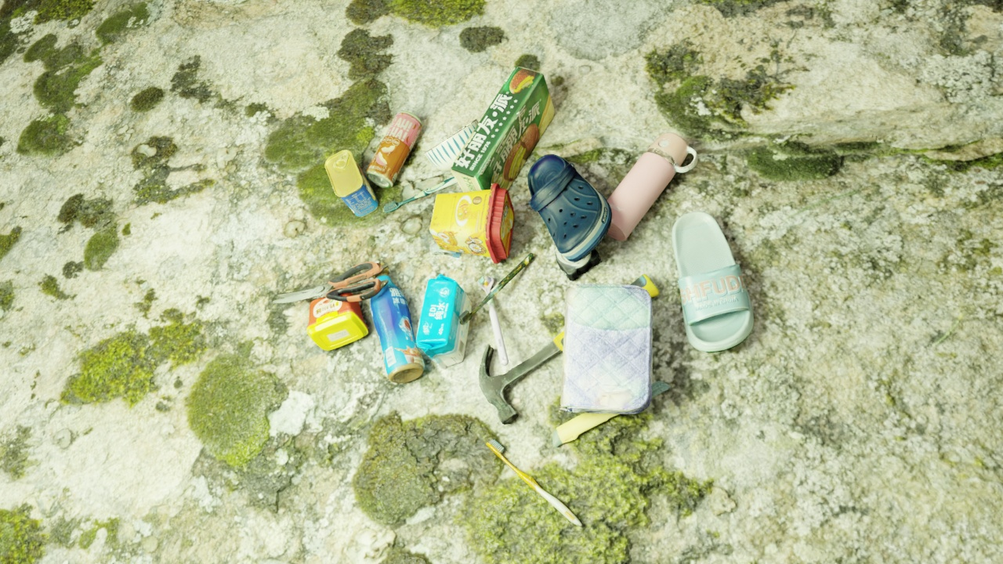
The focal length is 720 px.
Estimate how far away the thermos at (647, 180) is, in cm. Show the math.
Opposite edges: (692, 147), (608, 235)
True size across the view ~ 20.3 cm
Size in pixels = sqrt((692 - 608)**2 + (235 - 147)**2) = 122 px
Distance from the camera = focal length * true size / size in pixels = 720 * 20.3 / 122 = 119.8 cm
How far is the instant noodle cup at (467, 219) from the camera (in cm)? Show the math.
Opposite edges: (430, 223), (513, 223)
True size across the view ~ 14.3 cm
Size in pixels = 513 - 430 = 83 px
Distance from the camera = focal length * true size / size in pixels = 720 * 14.3 / 83 = 124.0 cm
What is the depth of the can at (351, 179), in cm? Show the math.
Opposite edges: (334, 154), (366, 215)
True size across the view ~ 13.1 cm
Size in pixels = sqrt((366 - 334)**2 + (215 - 154)**2) = 69 px
Distance from the camera = focal length * true size / size in pixels = 720 * 13.1 / 69 = 136.7 cm
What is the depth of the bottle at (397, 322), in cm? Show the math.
Opposite edges: (379, 275), (410, 382)
True size across the view ~ 19.0 cm
Size in pixels = sqrt((410 - 379)**2 + (382 - 275)**2) = 111 px
Distance from the camera = focal length * true size / size in pixels = 720 * 19.0 / 111 = 123.2 cm
